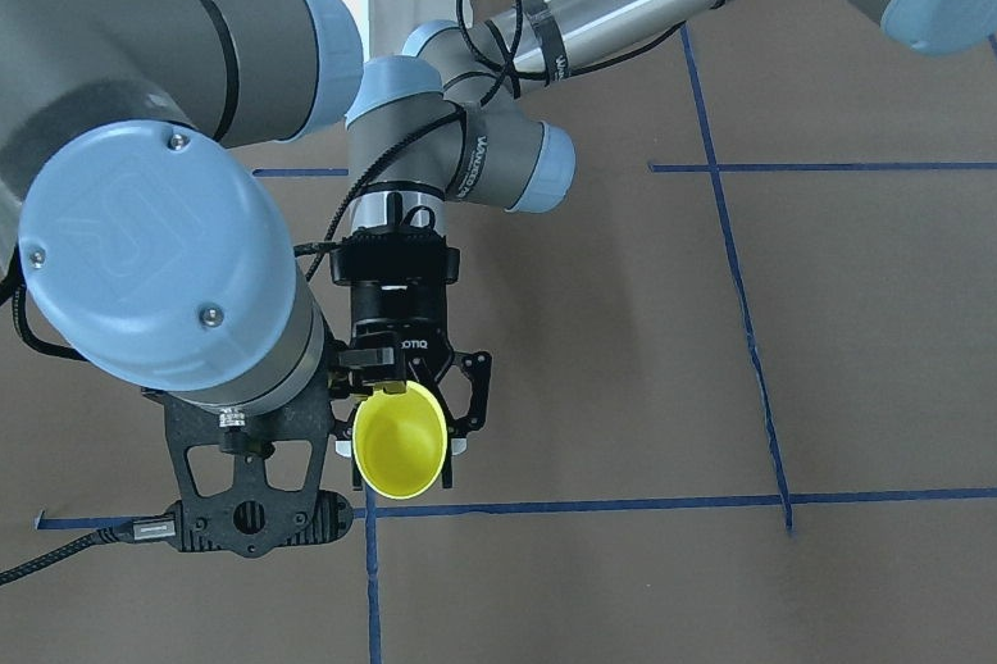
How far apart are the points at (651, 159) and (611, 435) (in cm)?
35.1
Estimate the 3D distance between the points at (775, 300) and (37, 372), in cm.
77.2
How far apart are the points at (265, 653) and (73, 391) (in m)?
0.326
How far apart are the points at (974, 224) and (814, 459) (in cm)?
37.6
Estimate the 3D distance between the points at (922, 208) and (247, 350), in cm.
98.0
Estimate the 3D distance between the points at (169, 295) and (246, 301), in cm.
2.2
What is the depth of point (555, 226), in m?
0.976
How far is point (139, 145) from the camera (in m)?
0.258
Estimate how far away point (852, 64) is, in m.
1.094
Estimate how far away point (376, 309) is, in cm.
65.6
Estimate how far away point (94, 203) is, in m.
0.255
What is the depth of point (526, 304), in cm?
93.6
